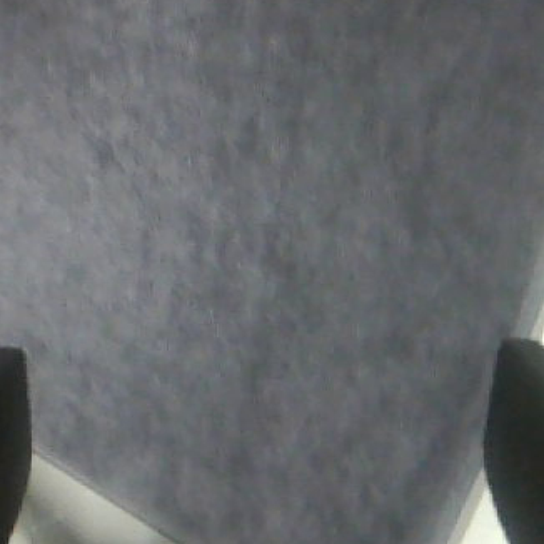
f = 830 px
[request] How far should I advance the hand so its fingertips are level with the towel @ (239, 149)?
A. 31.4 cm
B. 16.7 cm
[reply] B
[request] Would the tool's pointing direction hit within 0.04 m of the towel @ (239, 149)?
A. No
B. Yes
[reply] B
